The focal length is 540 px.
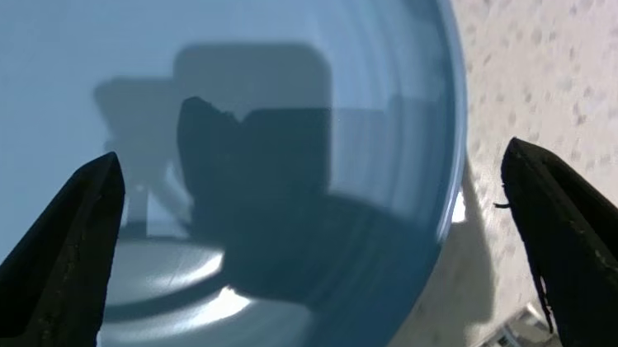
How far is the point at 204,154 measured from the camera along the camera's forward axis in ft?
0.583

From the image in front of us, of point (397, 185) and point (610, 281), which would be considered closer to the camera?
point (610, 281)

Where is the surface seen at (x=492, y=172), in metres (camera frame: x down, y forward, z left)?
(0.000, 0.168, -0.056)

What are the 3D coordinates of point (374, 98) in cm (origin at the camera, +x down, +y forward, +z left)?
(-2.4, 17.2, -2.0)

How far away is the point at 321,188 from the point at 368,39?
49 mm

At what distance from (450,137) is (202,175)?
0.080 metres

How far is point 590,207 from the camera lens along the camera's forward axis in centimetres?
9.7

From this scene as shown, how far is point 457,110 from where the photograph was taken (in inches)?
6.16

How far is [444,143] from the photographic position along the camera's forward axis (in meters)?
0.159

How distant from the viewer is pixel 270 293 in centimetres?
17.6

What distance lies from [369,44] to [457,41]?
0.090ft

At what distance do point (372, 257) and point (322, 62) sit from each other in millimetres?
64

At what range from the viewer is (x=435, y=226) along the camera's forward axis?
0.155 metres

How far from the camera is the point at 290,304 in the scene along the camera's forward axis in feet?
0.573

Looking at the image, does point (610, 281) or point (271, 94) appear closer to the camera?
point (610, 281)

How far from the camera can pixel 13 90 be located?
18.0 cm
